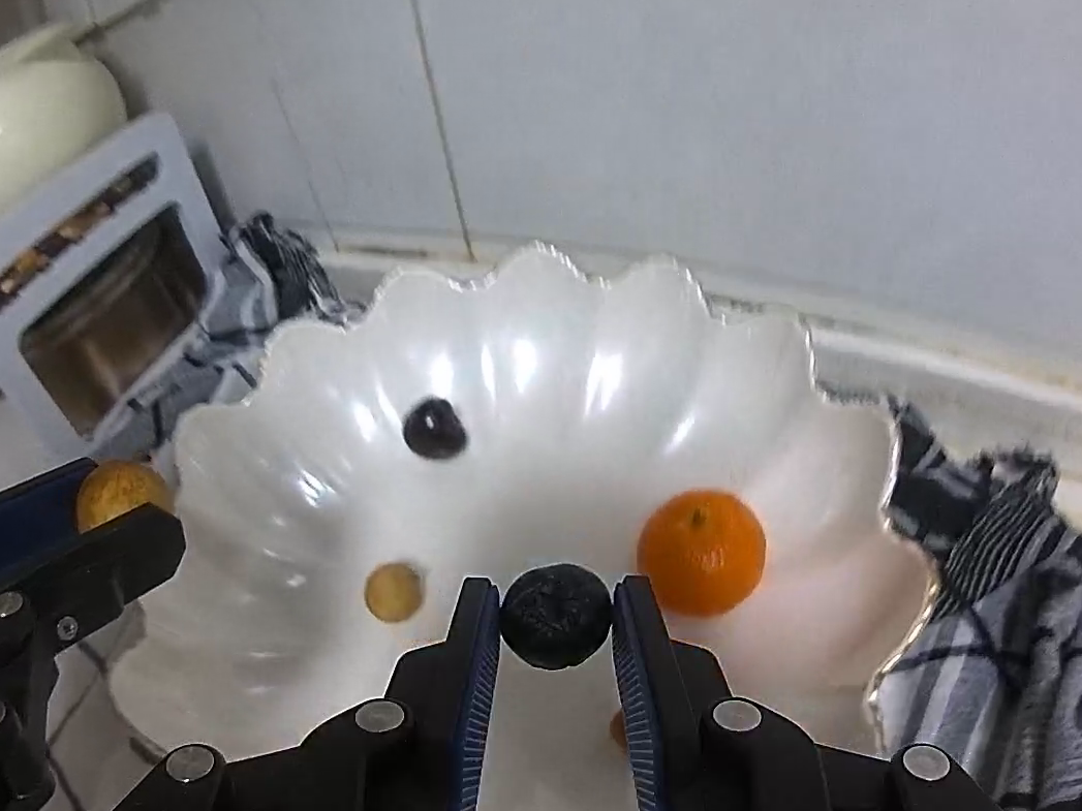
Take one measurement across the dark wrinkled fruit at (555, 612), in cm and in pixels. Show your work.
Real size ≈ 2.0 cm
Edges: (545, 567), (567, 667)
Size in the image = √((567 − 545)² + (667 − 567)²) = 102 px
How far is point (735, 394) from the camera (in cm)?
26.0
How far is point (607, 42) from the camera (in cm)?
22.6
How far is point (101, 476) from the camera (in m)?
0.12
